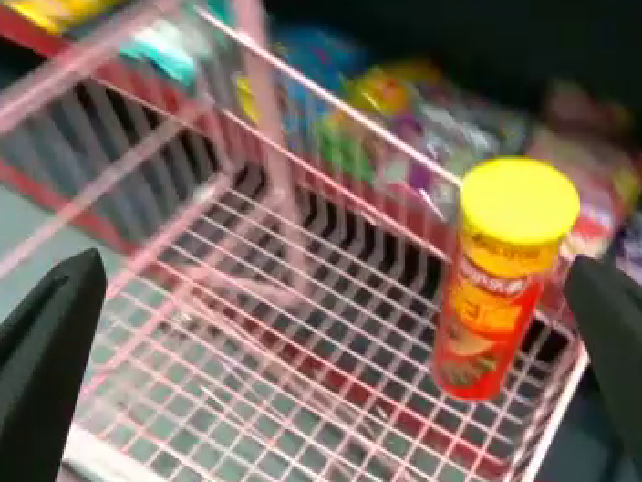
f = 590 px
1. how wide the yellow lid is?
69 mm
2. Looking at this photo, what's the depth of the yellow lid?
366 mm
